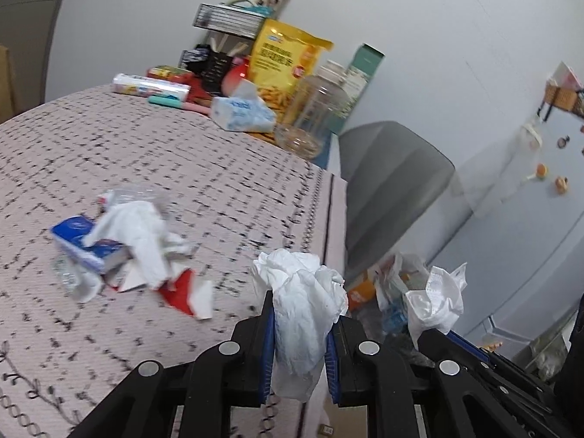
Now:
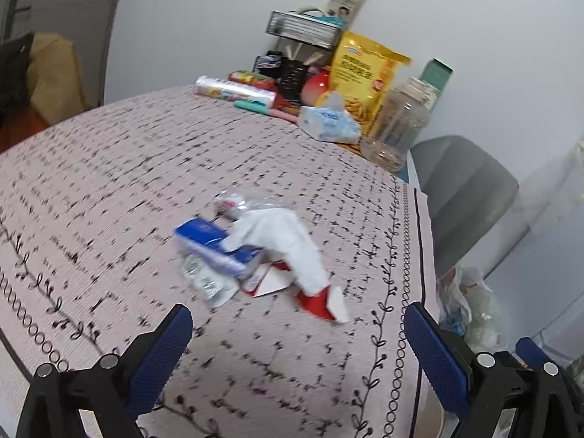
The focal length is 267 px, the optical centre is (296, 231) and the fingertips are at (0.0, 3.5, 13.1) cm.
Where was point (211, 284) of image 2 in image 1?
[71, 279]
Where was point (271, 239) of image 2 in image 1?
[122, 233]
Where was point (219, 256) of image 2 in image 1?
[82, 252]
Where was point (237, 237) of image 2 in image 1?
[95, 232]
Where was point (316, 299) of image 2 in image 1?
[180, 294]
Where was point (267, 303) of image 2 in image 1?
[132, 298]
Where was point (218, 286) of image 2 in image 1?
[76, 281]
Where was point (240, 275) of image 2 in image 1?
[100, 270]
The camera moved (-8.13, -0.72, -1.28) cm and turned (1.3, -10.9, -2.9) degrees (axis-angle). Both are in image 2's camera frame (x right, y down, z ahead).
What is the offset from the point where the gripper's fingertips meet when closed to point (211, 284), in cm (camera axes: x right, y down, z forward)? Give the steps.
Match in image 1: (71, 279)
Lens distortion: too large to triangulate
Depth: about 19.5 cm
Right of the camera: about -6.5 cm
Down from the camera: about 4.1 cm
Offset = (right, down, depth) - fingertips = (-6.5, 4.1, 19.5) - (0.0, 3.5, 13.1) = (-6.5, 0.6, 6.4) cm
Would the fingertips close on that exact spot? no
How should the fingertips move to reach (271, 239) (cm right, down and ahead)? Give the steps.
Match in image 1: (122, 233)
Lens distortion: too large to triangulate
Depth: about 21.3 cm
Right of the camera = (x - centre x) * depth / focal length = (271 - 296) * 21.3 / 267 = -2.0 cm
Down from the camera = (y - centre y) * depth / focal length = (239 - 231) * 21.3 / 267 = 0.6 cm
Offset = (right, down, depth) - fingertips = (-2.0, 0.6, 21.3) - (0.0, 3.5, 13.1) = (-2.0, -2.9, 8.2) cm
Would the fingertips close on that exact spot? no
